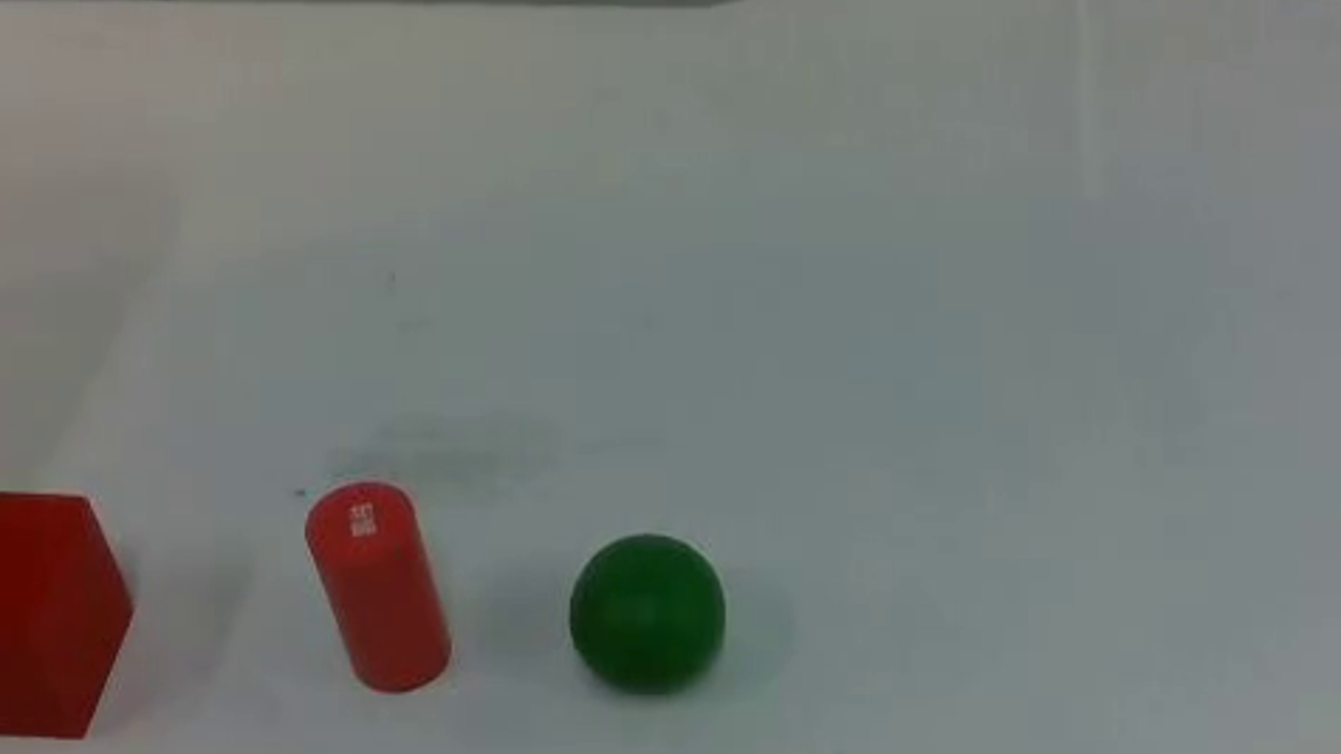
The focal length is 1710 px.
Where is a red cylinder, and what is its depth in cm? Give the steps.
Position in the image: (379, 585)
Edges: (327, 601), (433, 571)
Apparent span = sqrt((433 - 327)**2 + (601 - 571)**2) = 110 px
Actual span ~ 2.9 cm
Depth = focal length * actual span / apparent span = 1710 * 2.9 / 110 = 45.1 cm
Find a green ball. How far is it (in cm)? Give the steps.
Position in the image: (647, 611)
Edges: (646, 535), (646, 693)
Apparent span = 693 - 535 = 158 px
Actual span ~ 4.3 cm
Depth = focal length * actual span / apparent span = 1710 * 4.3 / 158 = 46.5 cm
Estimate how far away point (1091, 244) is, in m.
0.604
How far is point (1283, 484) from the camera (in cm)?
52.6
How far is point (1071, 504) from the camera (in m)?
0.524
